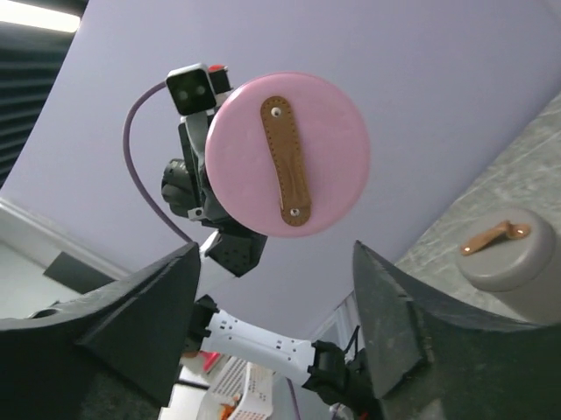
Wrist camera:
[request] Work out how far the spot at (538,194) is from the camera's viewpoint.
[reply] around 58.9 cm
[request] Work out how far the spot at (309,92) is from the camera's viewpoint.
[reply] around 20.9 cm
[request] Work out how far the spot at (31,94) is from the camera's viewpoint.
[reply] around 203.6 cm
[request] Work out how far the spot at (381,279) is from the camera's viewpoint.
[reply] around 10.1 cm
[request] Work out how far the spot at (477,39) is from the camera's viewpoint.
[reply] around 68.1 cm
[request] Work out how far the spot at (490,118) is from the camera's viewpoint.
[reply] around 73.5 cm
